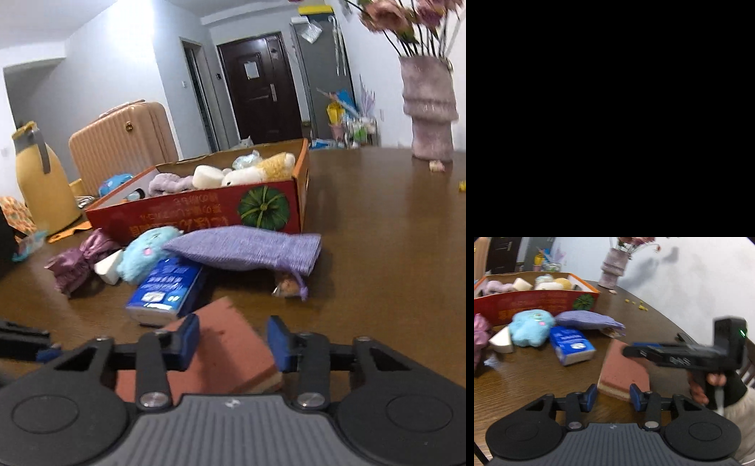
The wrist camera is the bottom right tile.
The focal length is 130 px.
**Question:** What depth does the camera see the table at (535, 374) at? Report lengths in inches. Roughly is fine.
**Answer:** Close to 6 in.

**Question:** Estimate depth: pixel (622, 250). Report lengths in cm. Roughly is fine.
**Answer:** Somewhere near 54 cm.

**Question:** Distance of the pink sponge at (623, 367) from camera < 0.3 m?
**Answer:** yes

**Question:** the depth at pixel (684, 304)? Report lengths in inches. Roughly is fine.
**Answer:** Roughly 23 in from the viewpoint.

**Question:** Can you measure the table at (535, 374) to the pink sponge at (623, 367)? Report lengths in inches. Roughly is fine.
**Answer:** Roughly 5 in.

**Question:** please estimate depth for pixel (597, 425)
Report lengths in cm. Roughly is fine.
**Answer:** The depth is 6 cm.

